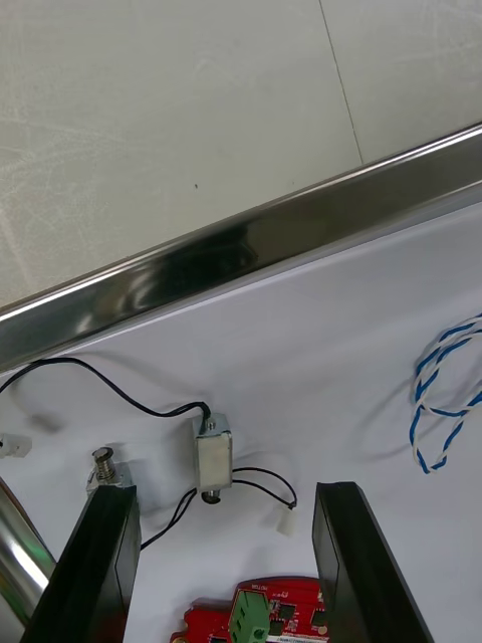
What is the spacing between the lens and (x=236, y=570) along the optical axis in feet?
0.47

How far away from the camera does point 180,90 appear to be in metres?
0.10

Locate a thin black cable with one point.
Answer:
(107,382)

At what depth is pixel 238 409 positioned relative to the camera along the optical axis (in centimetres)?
12.3

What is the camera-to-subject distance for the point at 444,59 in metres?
0.10

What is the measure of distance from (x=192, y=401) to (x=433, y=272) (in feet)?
0.27

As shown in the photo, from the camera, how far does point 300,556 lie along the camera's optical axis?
0.470ft

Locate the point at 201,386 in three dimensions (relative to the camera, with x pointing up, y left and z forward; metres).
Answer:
(-0.022, 0.009, 0.119)

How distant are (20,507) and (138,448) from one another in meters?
0.04

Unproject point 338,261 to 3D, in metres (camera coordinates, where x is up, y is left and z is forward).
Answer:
(0.014, -0.030, 0.111)

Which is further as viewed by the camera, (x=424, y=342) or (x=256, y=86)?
(x=424, y=342)

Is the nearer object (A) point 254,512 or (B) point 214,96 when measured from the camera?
(B) point 214,96

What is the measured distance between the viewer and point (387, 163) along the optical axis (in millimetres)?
77

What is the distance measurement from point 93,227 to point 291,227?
0.06 metres

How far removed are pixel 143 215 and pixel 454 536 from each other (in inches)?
6.28

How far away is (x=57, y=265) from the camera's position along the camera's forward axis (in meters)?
0.11

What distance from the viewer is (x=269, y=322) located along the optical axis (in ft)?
0.38
